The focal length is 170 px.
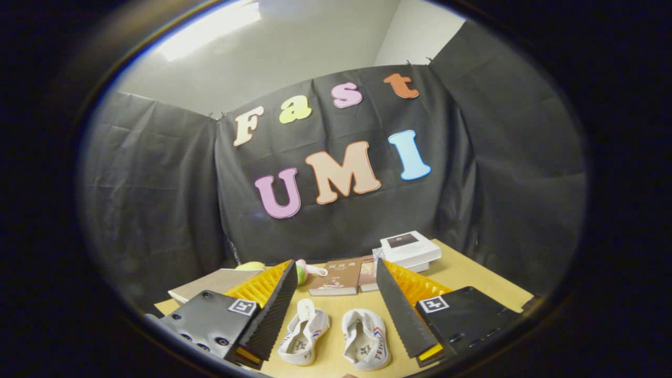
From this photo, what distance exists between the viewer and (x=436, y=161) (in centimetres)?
80.7

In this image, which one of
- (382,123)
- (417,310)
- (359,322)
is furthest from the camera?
(382,123)

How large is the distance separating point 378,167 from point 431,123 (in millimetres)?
461

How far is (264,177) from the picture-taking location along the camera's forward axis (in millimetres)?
1011

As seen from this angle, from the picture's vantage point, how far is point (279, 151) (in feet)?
3.276

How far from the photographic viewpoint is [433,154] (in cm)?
81.6

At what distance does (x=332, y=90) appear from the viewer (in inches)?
37.45

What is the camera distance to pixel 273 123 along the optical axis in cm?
101.0

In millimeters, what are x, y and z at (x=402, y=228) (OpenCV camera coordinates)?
(341, 204, 880)

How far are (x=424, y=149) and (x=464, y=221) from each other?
50.8 centimetres

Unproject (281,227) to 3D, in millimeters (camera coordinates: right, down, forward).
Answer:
(-355, 220, 988)

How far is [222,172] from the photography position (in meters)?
1.021

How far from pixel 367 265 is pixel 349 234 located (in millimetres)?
330

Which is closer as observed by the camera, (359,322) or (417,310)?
(417,310)

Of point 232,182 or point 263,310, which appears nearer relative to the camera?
point 263,310

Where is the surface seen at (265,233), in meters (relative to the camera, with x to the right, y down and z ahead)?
(-0.463, 0.276, 0.988)

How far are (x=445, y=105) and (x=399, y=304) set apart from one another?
3.756 feet

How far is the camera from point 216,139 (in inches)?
41.90

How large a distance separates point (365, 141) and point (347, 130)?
13.4 cm

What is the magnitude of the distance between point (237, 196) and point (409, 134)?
116.4 cm

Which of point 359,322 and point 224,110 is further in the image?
point 224,110

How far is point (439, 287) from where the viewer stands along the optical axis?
0.259 ft

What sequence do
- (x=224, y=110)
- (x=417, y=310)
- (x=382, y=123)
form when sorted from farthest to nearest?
1. (x=224, y=110)
2. (x=382, y=123)
3. (x=417, y=310)
